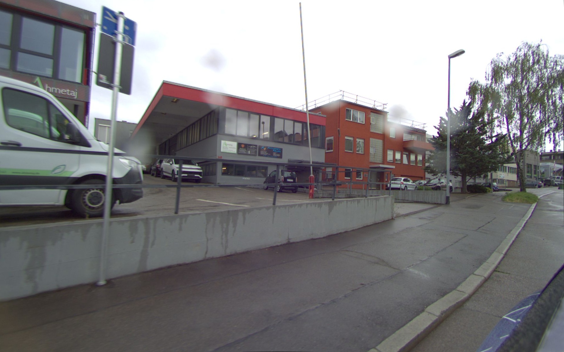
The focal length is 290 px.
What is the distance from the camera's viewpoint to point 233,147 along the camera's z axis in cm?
2128

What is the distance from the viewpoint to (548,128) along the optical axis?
83.4ft

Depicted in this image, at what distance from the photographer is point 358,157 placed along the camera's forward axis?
32.8 metres

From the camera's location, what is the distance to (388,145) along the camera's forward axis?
1580 inches

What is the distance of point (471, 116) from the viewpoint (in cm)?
2775

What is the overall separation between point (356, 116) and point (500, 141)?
1370 centimetres

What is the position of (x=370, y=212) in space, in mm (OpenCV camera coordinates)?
(2629, 1083, 8312)

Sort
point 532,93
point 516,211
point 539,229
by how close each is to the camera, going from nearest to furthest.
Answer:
1. point 539,229
2. point 516,211
3. point 532,93

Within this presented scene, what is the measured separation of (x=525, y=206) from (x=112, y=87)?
20.7 metres

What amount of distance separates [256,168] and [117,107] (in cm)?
1885

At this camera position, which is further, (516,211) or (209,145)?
(209,145)

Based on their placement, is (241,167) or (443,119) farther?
(443,119)

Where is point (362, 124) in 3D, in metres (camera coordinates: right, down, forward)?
(9.57, -5.33, 33.29)

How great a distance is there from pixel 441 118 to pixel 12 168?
105ft

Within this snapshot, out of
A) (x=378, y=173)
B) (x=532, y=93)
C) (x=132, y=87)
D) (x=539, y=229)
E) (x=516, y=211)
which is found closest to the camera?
(x=132, y=87)

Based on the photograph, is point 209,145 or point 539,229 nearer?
point 539,229

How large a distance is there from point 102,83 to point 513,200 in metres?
24.0

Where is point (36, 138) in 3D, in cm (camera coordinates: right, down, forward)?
(-393, -54, 473)

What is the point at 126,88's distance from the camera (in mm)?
3703

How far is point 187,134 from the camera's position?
94.1 feet

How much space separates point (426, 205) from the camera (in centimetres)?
1461

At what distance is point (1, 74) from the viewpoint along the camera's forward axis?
14.9ft

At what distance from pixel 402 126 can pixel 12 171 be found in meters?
43.8
